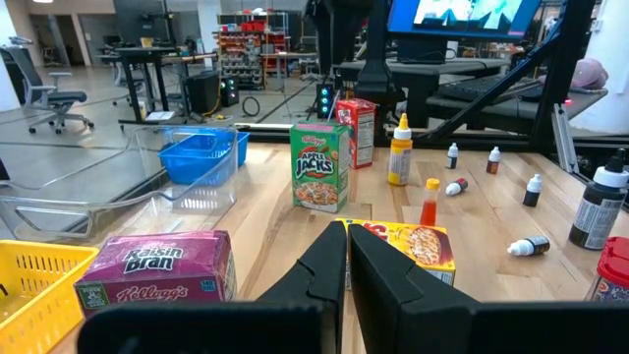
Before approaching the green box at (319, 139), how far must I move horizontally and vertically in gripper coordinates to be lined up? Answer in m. 0.008 left; 0.044 down
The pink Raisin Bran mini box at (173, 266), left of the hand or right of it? left
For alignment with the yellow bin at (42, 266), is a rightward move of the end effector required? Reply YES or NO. NO
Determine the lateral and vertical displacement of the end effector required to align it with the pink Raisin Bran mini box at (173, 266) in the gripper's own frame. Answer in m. 0.091 left; 0.051 down
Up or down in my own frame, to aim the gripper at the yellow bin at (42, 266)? down
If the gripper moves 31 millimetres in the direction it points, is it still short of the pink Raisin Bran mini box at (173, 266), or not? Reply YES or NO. YES
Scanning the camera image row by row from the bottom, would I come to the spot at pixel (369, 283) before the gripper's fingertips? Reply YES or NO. YES
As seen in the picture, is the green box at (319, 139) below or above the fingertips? above
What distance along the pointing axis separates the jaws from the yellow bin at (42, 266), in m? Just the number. 0.180
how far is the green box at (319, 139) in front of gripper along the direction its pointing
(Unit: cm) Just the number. 34.8
